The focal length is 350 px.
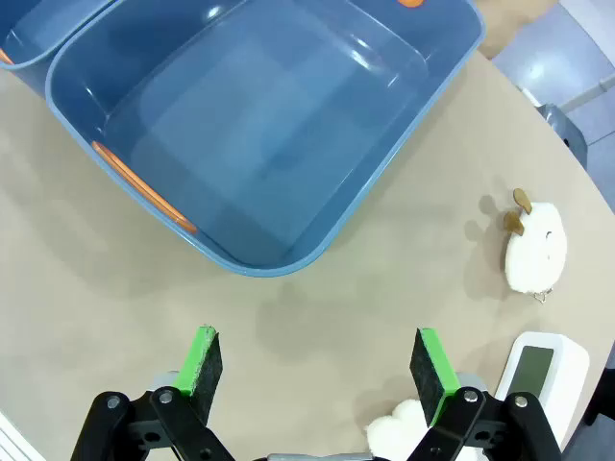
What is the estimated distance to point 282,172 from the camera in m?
0.253

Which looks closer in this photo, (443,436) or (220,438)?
(443,436)

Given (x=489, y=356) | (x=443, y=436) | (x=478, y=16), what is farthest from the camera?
(x=489, y=356)

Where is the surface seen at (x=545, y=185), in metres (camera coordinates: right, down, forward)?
(0.251, -0.055, 0.306)

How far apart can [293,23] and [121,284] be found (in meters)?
0.264

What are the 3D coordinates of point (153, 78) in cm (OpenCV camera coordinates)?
(-12.7, -13.1, 24.6)

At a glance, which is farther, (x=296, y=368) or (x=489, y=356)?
(x=489, y=356)

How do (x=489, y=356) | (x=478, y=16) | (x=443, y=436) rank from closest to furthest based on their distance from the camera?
(x=443, y=436) < (x=478, y=16) < (x=489, y=356)

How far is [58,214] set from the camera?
22.6 cm

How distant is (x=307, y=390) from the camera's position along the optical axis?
239 millimetres

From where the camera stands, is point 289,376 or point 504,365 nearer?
point 289,376

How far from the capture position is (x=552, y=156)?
0.315 meters

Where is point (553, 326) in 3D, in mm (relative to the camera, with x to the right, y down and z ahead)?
(250, 91, 286)

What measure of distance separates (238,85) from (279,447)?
0.283 metres

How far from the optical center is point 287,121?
0.260 metres

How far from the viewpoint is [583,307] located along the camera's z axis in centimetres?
29.7

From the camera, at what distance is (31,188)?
0.733 ft

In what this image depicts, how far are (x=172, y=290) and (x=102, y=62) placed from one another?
6.76 inches

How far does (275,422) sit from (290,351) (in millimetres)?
56

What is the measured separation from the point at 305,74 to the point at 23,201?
26.3 centimetres

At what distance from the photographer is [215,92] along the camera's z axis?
0.253 meters

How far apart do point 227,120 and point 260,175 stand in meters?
0.052

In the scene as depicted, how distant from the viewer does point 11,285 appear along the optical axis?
0.210 m
